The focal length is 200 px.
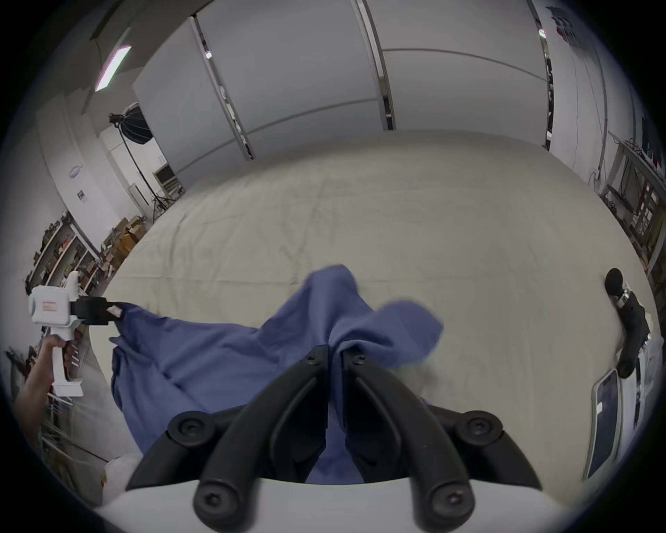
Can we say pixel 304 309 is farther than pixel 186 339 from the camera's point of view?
No

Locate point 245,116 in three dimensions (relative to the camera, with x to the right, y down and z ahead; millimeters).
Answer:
(-611, -1049, 1028)

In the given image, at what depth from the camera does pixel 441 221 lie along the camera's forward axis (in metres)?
0.27

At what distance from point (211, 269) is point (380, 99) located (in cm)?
122.7

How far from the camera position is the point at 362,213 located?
0.33 meters

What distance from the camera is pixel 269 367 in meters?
0.18

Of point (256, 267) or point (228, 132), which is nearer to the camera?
point (256, 267)

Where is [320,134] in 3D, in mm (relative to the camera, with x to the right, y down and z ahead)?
(-82, -864, 1101)

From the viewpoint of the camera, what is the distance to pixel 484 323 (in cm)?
16.6

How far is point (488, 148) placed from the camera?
1.384 ft

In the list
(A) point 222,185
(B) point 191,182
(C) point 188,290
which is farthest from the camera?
(B) point 191,182

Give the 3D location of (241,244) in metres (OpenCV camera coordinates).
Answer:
(-0.180, -0.044, 0.362)

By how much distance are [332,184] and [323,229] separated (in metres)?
0.16

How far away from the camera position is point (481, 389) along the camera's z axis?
0.13 meters

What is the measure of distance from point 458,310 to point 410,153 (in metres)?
0.47

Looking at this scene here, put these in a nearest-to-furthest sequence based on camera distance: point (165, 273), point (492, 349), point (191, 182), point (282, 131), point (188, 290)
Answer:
point (492, 349), point (188, 290), point (165, 273), point (282, 131), point (191, 182)

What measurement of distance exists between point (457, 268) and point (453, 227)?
7.8 centimetres

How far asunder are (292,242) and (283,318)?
157 millimetres

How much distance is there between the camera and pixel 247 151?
124.4cm

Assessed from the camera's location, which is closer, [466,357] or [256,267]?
[466,357]

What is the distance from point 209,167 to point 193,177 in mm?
278

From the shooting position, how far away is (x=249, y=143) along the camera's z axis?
1.19 m

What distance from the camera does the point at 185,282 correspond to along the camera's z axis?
1.115ft
